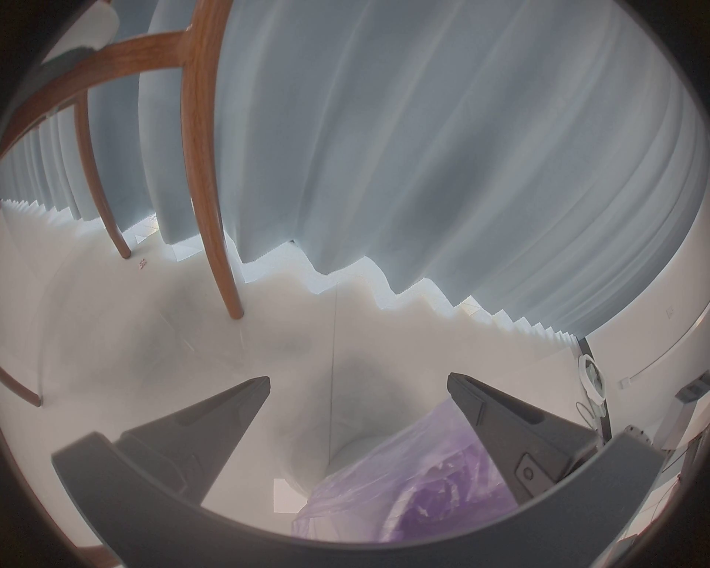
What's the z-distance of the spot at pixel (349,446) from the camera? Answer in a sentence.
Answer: The range from the camera to the spot at pixel (349,446) is 27.0 cm.
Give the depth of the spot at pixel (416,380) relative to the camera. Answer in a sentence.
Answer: The spot at pixel (416,380) has a depth from the camera of 39.8 cm.
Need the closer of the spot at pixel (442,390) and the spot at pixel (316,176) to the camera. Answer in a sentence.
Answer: Looking at the spot at pixel (442,390) and the spot at pixel (316,176), what sits nearer the lens is the spot at pixel (316,176).
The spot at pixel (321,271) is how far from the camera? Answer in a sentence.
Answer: Judging by eye, the spot at pixel (321,271) is 43.2 cm from the camera.
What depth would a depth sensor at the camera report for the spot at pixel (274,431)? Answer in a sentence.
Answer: The distance between the lens and the spot at pixel (274,431) is 24.7 cm.
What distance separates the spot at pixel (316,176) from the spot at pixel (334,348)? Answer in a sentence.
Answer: The spot at pixel (334,348) lies at a distance from the spot at pixel (316,176) of about 33.0 cm.
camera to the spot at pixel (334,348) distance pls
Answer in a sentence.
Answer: Seen from the camera, the spot at pixel (334,348) lies at a depth of 37.7 cm.
